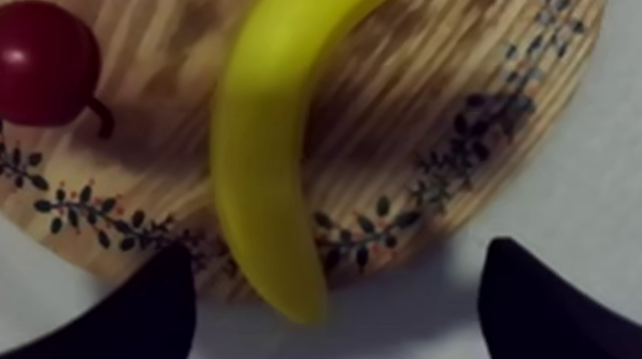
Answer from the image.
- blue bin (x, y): no blue bin in this image
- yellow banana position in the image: (262,127)
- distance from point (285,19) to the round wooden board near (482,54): 81 mm
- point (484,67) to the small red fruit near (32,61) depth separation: 30 mm
